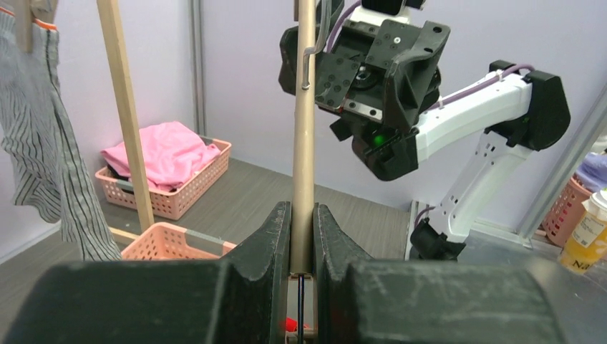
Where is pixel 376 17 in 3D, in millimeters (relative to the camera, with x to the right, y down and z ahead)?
(72, -154, 303)

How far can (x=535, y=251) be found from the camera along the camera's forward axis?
30.76 inches

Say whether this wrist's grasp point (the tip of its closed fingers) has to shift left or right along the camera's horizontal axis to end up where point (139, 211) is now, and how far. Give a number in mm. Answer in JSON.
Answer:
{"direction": "left", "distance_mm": 306}

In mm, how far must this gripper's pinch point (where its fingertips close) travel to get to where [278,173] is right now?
817

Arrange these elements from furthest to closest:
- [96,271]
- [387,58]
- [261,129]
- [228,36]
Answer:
[261,129] → [228,36] → [387,58] → [96,271]

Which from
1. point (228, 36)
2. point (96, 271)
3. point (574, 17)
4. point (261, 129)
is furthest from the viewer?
point (261, 129)

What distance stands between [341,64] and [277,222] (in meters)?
0.214

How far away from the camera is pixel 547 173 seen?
0.749m

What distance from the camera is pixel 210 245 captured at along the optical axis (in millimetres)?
575

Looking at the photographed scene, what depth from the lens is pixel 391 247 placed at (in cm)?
73.6

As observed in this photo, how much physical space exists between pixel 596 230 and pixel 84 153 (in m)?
1.142

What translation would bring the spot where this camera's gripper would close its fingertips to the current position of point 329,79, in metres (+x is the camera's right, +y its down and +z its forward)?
(0.027, -0.104, 0.134)

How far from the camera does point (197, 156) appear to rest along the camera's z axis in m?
0.808

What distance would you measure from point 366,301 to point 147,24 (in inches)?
35.80

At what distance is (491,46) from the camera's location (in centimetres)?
66.9

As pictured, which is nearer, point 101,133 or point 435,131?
point 435,131

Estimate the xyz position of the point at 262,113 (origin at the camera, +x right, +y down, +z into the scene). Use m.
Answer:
(-0.126, -0.187, 0.960)

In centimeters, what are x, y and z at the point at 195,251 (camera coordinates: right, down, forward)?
(-20.7, 14.7, 59.0)

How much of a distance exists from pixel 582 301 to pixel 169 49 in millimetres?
1162

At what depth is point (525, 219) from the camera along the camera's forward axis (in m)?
0.812

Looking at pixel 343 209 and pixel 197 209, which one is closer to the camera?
pixel 197 209

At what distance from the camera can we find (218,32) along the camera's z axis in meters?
0.894

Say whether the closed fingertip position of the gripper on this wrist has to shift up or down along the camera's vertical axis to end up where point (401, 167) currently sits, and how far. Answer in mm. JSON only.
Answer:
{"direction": "up", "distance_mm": 26}

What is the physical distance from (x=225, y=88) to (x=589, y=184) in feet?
3.338

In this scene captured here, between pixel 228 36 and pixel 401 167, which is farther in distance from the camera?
pixel 228 36

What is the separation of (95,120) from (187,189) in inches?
10.15

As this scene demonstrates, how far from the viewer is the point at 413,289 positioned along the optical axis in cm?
3.2
